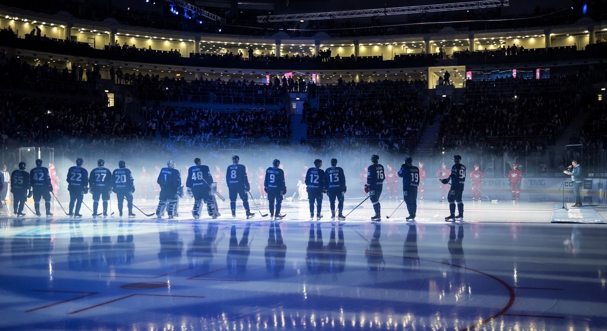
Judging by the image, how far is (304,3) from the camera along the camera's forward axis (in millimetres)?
57250

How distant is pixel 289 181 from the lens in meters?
32.6

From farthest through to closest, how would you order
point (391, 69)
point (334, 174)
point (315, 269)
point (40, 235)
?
point (391, 69)
point (334, 174)
point (40, 235)
point (315, 269)

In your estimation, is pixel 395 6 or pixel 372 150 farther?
pixel 395 6

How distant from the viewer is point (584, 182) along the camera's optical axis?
2328cm

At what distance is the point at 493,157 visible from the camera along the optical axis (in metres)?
28.8

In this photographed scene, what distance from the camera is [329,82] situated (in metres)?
55.9

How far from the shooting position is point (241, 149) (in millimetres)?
33500

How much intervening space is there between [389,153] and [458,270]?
78.9ft

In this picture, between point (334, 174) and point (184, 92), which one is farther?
point (184, 92)

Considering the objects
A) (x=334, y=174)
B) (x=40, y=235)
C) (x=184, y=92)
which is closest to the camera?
(x=40, y=235)

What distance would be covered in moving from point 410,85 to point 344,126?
31.1ft

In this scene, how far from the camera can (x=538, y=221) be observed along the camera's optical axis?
53.3 feet

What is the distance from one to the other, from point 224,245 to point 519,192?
66.8ft

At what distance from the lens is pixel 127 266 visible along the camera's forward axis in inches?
353

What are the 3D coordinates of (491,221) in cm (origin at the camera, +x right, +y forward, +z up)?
(545, 1647, -163)

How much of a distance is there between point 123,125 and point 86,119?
246cm

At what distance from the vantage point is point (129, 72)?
5200 centimetres

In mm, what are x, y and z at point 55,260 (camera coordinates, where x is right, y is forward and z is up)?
(-4227, 9648, -1620)

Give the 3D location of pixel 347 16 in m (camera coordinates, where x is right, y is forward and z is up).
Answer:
(3.48, 45.16, 11.85)

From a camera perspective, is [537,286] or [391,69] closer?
[537,286]

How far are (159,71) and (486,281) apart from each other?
159 feet

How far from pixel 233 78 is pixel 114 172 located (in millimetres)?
37691
